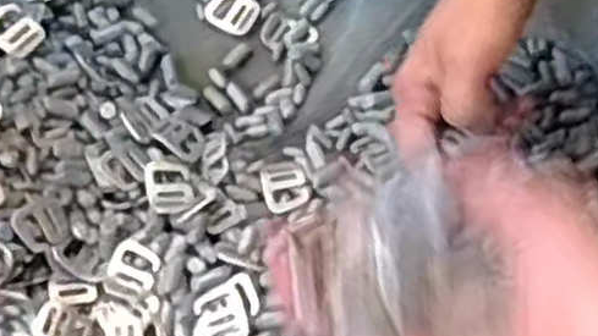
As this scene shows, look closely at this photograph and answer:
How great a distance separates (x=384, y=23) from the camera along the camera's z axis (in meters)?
0.593

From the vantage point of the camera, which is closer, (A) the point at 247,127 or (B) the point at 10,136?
(B) the point at 10,136

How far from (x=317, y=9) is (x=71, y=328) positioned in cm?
25.9

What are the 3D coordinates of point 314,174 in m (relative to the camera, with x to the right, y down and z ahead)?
(0.009, 0.004, 0.558)

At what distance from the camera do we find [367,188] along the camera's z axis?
1.793 ft

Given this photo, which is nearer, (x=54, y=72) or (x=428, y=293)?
(x=428, y=293)

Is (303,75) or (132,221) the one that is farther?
(303,75)

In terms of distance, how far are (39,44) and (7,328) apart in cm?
18.0

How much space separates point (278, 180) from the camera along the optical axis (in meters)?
0.551

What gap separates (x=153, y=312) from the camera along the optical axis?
1.691 ft

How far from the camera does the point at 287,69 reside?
0.591 m

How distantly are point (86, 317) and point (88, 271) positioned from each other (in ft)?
0.081

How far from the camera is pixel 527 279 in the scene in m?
0.285

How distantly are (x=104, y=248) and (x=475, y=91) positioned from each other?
0.717 feet

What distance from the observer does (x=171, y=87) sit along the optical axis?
0.588 metres

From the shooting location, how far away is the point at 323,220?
53.6 cm

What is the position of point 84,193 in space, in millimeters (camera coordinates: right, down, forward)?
(-121, 15, 532)

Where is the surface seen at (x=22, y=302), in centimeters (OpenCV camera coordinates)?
(-14.7, 7.2, 49.6)

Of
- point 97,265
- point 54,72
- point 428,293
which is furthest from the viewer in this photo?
point 54,72

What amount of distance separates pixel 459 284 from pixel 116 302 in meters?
0.257

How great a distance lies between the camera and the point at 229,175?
551mm

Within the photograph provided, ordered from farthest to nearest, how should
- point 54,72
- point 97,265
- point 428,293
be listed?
point 54,72
point 97,265
point 428,293
